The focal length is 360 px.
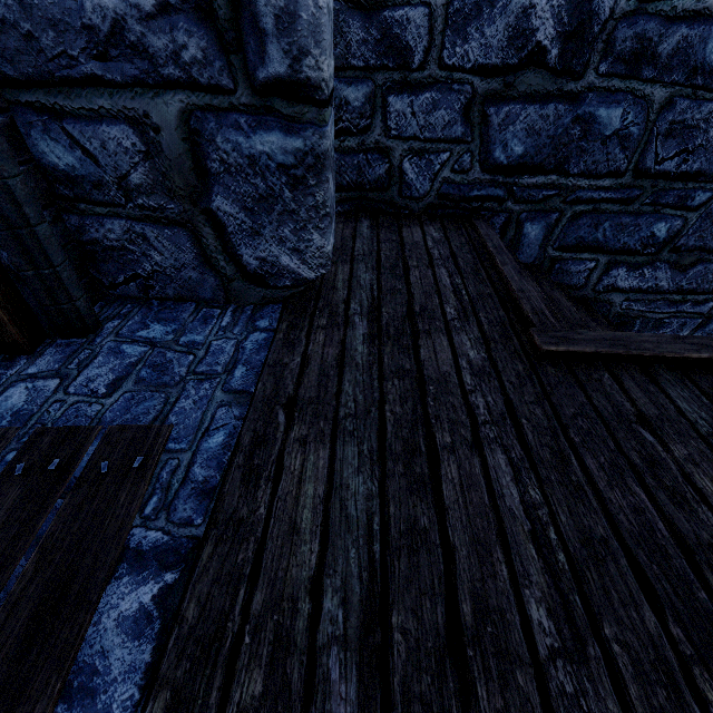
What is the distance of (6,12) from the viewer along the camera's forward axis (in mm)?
1311

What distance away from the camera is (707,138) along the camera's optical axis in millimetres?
2838

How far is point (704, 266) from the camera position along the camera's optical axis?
11.6 ft

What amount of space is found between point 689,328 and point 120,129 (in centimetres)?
539

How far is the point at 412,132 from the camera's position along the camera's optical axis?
2883mm

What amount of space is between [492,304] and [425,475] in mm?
1300

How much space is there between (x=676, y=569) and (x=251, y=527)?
51.4 inches

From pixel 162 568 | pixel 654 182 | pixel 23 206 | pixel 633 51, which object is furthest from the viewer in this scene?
pixel 654 182

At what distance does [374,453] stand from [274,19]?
64.5 inches

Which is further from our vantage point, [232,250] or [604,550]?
[232,250]

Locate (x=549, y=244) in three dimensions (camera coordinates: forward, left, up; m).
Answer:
(3.44, -1.87, 1.08)

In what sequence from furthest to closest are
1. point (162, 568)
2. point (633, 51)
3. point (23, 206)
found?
point (633, 51), point (23, 206), point (162, 568)

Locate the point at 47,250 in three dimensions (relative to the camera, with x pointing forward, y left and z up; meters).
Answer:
(1.56, 1.35, 0.46)

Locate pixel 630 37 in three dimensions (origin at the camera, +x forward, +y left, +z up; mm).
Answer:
(2473, -1897, 2214)

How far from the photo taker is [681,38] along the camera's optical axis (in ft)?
8.09

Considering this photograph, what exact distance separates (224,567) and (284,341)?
1.07 meters

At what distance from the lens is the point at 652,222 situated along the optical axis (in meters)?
3.27

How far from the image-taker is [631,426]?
1495 millimetres

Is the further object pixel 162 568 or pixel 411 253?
pixel 411 253

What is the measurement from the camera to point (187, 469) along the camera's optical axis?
50.8 inches

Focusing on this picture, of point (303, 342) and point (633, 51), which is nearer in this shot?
point (303, 342)

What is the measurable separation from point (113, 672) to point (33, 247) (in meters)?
1.60

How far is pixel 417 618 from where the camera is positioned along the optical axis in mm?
961
